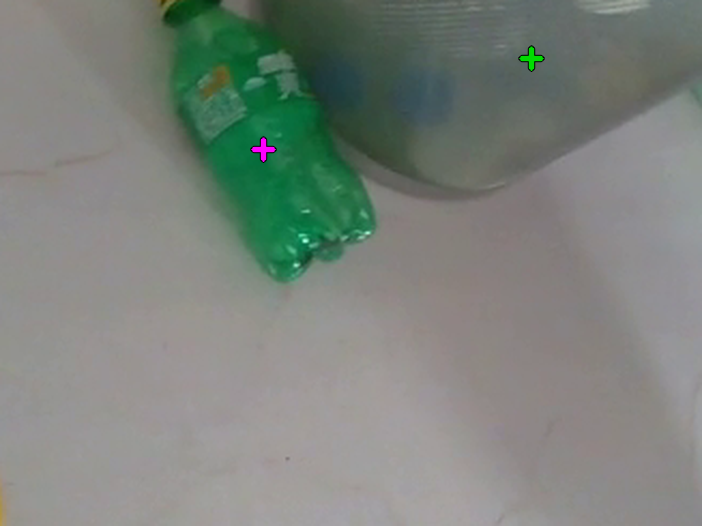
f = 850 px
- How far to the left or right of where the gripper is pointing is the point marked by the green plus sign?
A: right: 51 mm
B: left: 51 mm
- A: right: 51 mm
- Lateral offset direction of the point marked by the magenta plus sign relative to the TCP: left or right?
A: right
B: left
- B: left
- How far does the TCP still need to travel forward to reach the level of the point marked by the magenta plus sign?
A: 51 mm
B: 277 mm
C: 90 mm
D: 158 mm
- B: 277 mm
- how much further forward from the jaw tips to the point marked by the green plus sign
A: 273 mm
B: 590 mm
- A: 273 mm
